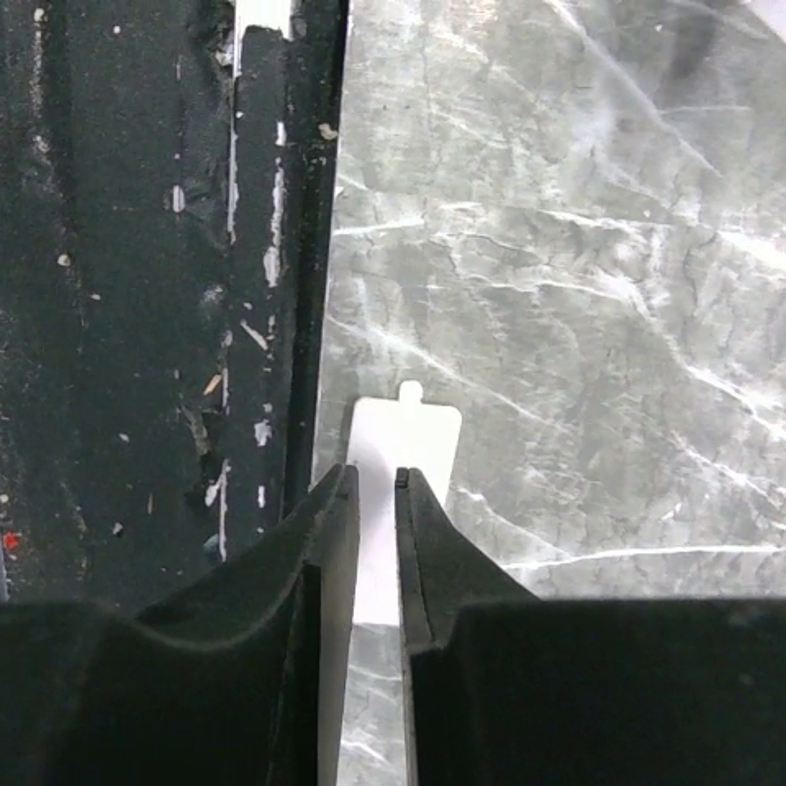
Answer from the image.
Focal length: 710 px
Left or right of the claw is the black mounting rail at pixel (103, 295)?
Left.
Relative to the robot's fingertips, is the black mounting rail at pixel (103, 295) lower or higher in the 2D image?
Higher.
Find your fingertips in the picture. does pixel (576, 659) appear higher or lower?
Lower.
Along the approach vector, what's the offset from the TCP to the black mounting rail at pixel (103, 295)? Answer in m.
Approximately 0.025 meters.
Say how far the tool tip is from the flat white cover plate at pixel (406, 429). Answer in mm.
Approximately 17 millimeters.
